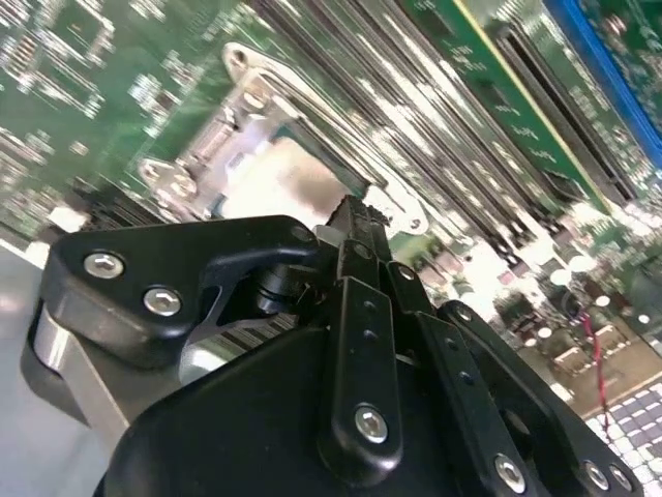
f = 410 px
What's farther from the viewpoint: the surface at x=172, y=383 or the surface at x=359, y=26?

the surface at x=359, y=26

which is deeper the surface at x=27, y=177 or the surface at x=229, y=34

the surface at x=27, y=177

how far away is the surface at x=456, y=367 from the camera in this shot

8.4 centimeters

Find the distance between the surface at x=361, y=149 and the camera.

15.7 centimeters

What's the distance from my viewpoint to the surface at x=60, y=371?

7.2 centimeters

